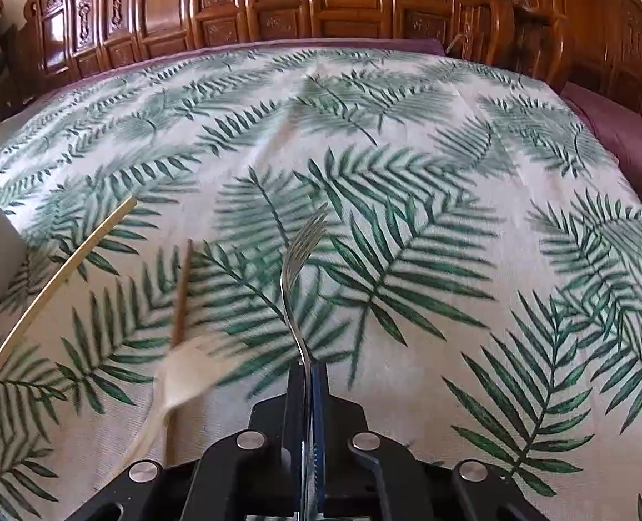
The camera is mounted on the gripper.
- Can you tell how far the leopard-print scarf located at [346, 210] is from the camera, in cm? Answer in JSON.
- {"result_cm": null}
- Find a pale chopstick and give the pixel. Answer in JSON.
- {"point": [53, 287]}
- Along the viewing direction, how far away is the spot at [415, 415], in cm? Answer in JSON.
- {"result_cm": 12.3}
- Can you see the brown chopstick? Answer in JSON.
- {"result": true}
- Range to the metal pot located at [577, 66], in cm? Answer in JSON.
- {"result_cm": null}
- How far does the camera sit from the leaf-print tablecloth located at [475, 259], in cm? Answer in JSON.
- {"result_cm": 17.5}
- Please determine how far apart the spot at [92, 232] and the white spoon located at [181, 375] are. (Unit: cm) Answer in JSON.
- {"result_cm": 14.3}
